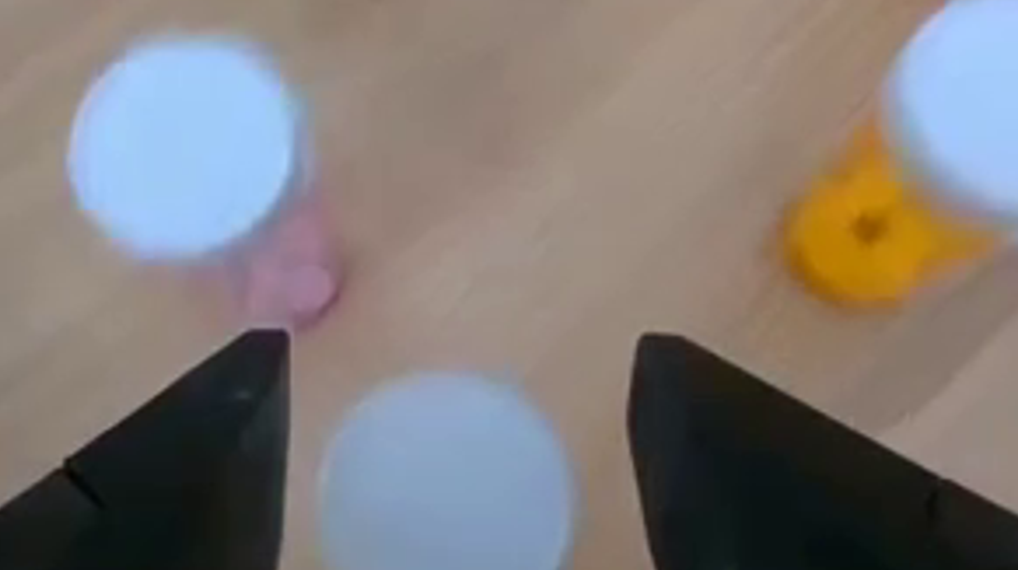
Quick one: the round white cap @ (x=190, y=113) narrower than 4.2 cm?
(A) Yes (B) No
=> A
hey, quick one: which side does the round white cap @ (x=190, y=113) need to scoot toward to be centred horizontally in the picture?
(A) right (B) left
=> A
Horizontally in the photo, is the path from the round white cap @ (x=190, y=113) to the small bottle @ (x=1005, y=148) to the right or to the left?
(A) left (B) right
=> B
